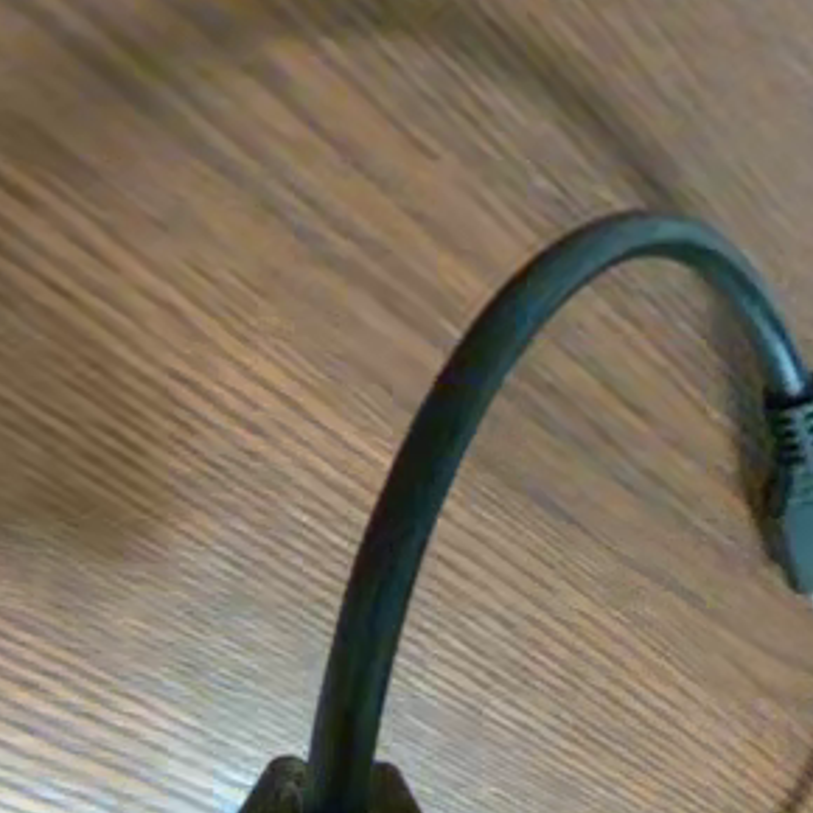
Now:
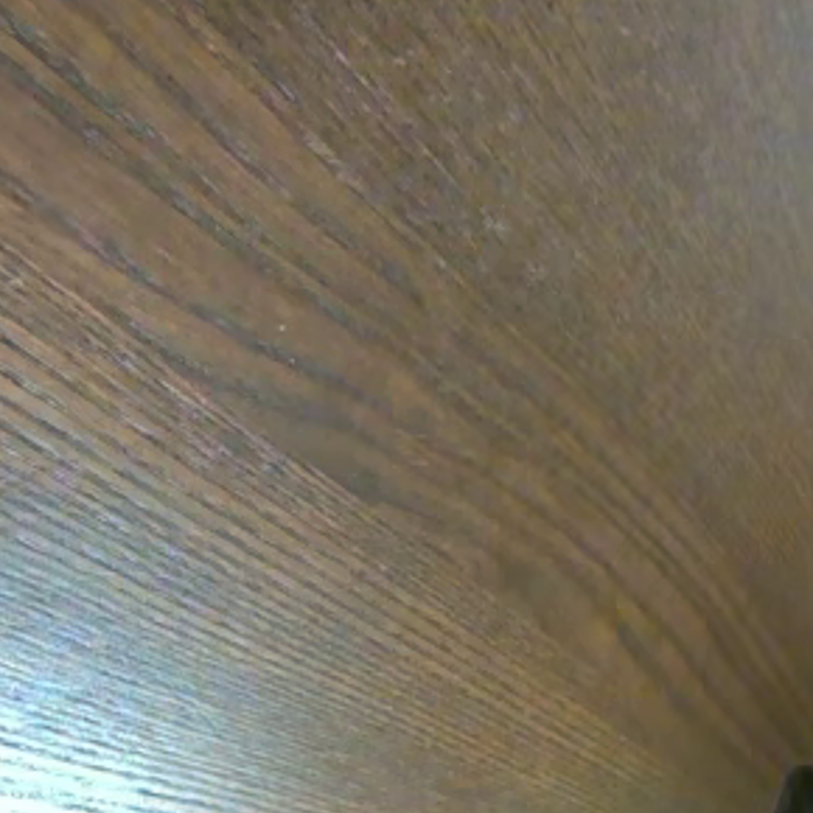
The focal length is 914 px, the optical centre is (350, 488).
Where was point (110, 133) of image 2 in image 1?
[751, 563]
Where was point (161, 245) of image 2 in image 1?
[768, 622]
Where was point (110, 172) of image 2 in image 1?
[748, 585]
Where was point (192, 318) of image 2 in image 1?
[779, 664]
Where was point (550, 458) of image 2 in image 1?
out of view
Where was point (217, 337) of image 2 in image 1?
[791, 673]
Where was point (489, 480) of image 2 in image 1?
out of view
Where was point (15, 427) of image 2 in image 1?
[687, 749]
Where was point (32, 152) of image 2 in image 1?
[714, 584]
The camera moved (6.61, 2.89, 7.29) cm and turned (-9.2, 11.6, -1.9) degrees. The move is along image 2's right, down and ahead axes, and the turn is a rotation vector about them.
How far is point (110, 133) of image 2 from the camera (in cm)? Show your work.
Match in image 1: (751, 563)
Lens distortion: small
With the camera's turn undone = (751, 563) rotated by (9.2, -11.6, 1.9) degrees = (545, 425)
Disparity in x = 545 − 110 = 435 px
Pixels from centre = 545 − 350 = 195 px
Depth = (focal length × move right − pixels from centre × move ahead) ÷ disparity = (914 × 6.61 − 195 × 7.29) ÷ 435 = (6041.54 − 1421.55) ÷ 435 = 4619.99 ÷ 435 = 10.6 cm
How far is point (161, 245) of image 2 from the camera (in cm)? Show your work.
Match in image 1: (768, 622)
Lens distortion: small
With the camera's turn undone = (768, 622) rotated by (9.2, -11.6, 1.9) degrees = (555, 480)
Disparity in x = 555 − 161 = 394 px
Pixels from centre = 555 − 350 = 205 px
Depth = (focal length × move right − pixels from centre × move ahead) ÷ disparity = (914 × 6.61 − 205 × 7.29) ÷ 394 = (6041.54 − 1494.45) ÷ 394 = 4547.09 ÷ 394 = 11.5 cm
